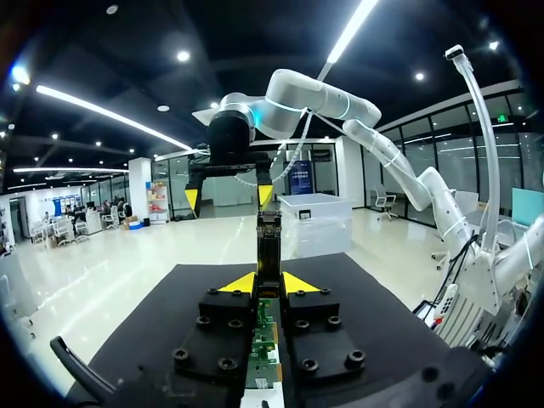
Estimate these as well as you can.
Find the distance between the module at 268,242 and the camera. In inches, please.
Roughly 4.4 inches.
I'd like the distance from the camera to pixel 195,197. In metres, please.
It's about 0.242 metres away.
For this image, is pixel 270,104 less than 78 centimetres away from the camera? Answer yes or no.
Yes.
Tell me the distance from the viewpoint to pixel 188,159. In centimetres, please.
The depth is 549.6 centimetres.
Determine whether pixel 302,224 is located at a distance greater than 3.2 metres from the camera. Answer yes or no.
No.
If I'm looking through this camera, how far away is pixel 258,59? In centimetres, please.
183.1 centimetres.
